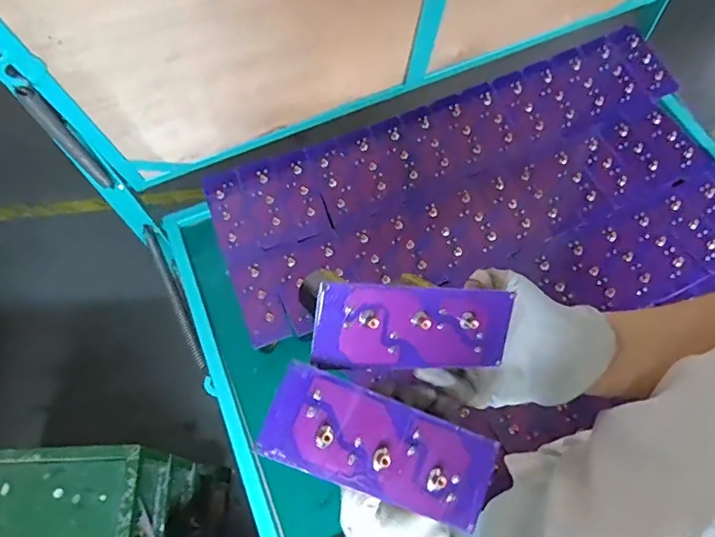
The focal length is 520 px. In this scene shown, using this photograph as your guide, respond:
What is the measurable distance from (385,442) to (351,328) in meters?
0.068

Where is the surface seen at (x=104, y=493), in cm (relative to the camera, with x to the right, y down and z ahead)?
(-38.7, 34.4, 78.2)

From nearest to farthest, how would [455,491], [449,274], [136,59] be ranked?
[455,491] < [136,59] < [449,274]

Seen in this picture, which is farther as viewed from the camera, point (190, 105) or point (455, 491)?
point (190, 105)

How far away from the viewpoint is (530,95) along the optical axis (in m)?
0.827

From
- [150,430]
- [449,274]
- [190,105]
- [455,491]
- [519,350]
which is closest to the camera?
[455,491]

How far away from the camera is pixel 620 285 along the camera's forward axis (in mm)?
697

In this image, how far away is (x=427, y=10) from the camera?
0.633m

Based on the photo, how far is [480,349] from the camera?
0.346m

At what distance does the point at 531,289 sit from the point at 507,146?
1.546ft

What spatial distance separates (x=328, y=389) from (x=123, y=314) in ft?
4.703

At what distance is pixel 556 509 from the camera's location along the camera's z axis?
1.015 feet

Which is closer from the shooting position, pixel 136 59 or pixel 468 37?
pixel 136 59

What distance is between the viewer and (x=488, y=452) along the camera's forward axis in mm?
311

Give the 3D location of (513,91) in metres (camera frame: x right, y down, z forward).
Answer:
(0.247, -0.279, 0.827)

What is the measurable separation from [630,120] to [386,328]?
27.50 inches

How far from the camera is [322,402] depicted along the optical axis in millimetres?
291

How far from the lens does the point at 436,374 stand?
334mm

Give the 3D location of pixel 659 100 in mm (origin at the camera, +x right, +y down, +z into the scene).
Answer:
(479, -265, 832)

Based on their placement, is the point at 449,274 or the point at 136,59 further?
the point at 449,274

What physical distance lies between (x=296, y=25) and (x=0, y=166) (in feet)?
7.119

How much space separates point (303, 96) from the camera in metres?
0.705

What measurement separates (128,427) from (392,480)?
1320mm
